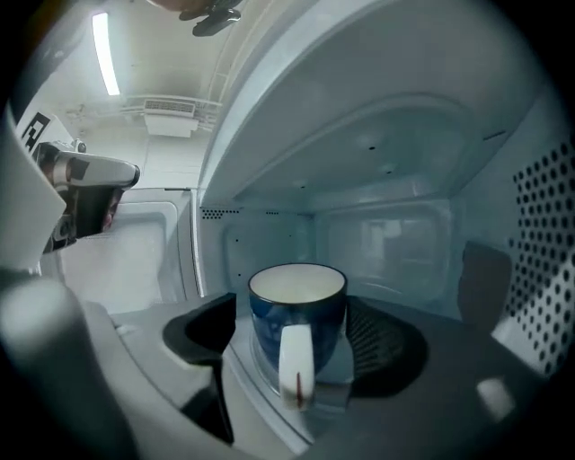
Estimate the true distance between the spot at (163, 246) and the spot at (190, 151).
Answer: Approx. 3.336 m.
Estimate the camera's range to the spot at (218, 283).
Answer: Approx. 0.218 m.
Please compute the straight-line distance between the spot at (176, 167) and the spot at (188, 267).
Answer: Approx. 3.198 m.
